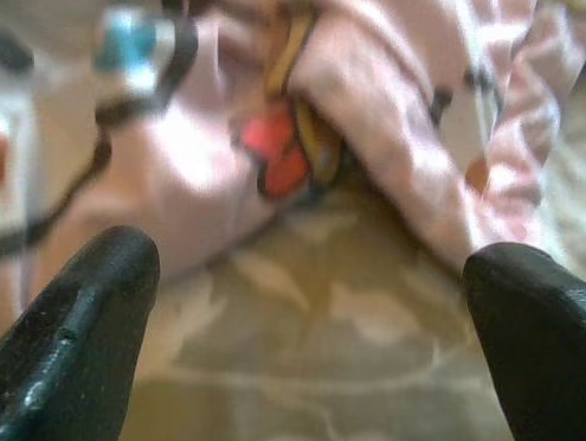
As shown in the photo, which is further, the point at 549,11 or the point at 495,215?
the point at 549,11

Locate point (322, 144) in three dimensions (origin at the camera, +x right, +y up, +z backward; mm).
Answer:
(13, 33, -212)

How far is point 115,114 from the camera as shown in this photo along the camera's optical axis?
6.71 inches

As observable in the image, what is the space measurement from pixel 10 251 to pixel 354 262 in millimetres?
138

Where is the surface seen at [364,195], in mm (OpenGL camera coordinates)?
(35, 12, -242)

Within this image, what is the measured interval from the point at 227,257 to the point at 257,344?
1.53 inches

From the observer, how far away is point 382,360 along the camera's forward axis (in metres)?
0.205

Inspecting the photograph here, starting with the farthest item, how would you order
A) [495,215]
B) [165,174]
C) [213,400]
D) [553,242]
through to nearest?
[553,242] > [495,215] > [213,400] > [165,174]

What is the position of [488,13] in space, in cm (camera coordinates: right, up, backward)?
(10.8, 11.4, -27.1)

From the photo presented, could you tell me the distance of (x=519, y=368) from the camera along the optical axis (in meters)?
0.084

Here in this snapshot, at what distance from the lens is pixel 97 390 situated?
6.8 centimetres

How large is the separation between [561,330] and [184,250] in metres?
0.136

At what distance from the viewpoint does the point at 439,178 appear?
207 millimetres

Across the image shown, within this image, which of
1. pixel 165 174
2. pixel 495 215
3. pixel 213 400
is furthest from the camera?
pixel 495 215

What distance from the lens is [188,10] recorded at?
221mm

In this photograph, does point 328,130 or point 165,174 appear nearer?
point 165,174

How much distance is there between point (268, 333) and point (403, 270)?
0.070 meters

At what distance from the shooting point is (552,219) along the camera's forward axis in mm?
274

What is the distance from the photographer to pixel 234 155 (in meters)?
0.184

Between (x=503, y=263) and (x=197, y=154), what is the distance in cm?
11.7

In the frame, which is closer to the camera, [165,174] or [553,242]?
[165,174]

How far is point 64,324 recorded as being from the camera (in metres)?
0.064

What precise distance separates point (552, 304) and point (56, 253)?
5.77 inches
